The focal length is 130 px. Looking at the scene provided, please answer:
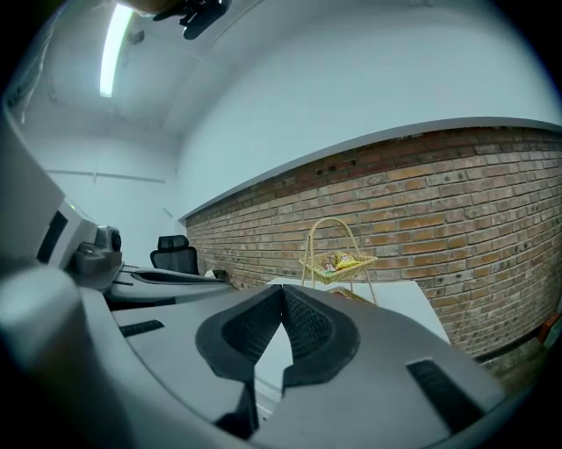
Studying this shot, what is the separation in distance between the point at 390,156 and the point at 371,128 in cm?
17.5

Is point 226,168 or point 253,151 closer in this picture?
point 253,151

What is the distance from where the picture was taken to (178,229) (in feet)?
6.421

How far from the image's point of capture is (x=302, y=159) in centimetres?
65.9

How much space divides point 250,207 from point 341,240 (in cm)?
71.3

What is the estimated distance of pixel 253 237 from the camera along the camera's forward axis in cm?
103.2

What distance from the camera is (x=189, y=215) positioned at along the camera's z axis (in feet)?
5.612

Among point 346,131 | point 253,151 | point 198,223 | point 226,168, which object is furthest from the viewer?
point 198,223

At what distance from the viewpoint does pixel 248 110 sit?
0.883 meters

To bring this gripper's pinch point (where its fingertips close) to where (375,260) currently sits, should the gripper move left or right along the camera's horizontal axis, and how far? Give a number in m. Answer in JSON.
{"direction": "right", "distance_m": 0.250}

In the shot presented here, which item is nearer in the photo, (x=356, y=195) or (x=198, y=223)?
(x=356, y=195)

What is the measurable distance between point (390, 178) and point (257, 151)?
0.783 meters

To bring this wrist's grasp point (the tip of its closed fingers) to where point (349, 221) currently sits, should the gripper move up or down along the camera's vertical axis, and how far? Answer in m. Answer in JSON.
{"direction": "up", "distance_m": 0.054}

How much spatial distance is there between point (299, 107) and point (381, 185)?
618 millimetres

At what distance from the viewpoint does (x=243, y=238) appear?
43.37 inches

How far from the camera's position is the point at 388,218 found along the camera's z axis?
525 mm

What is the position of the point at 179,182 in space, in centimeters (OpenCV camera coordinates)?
(-175.2, -66.5, 191.2)

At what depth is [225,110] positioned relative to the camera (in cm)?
111.2

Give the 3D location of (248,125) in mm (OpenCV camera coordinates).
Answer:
(-252, -731, 875)

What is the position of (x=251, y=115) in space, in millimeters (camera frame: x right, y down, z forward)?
(-236, -826, 862)

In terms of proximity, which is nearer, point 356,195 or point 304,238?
point 356,195

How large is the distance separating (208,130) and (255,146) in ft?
3.436

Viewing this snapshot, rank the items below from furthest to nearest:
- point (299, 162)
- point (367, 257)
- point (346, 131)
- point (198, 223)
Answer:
1. point (198, 223)
2. point (299, 162)
3. point (346, 131)
4. point (367, 257)

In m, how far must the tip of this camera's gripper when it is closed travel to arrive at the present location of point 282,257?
0.789

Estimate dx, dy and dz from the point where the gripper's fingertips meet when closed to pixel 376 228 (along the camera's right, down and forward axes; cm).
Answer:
(45.5, -2.0, 45.2)

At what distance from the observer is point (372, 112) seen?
0.424 meters

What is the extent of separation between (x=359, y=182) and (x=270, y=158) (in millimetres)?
513
